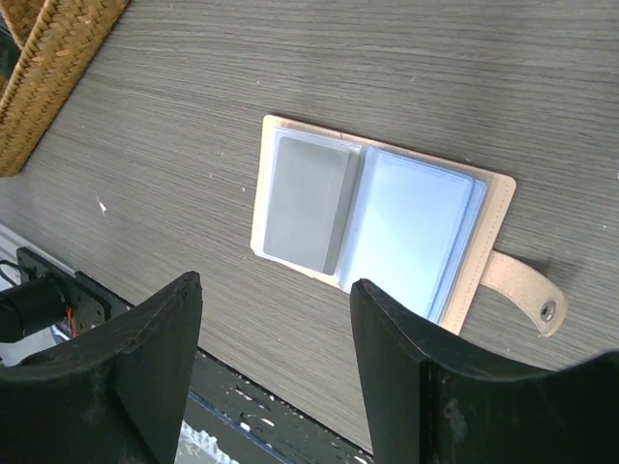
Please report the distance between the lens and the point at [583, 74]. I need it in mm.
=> About 194 mm.
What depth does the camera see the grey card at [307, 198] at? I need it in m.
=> It's about 0.275 m away.
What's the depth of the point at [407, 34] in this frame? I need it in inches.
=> Maybe 9.0 in.
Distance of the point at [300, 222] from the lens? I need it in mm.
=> 283 mm from the camera.
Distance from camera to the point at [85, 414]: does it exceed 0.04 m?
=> yes
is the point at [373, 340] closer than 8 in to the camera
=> yes
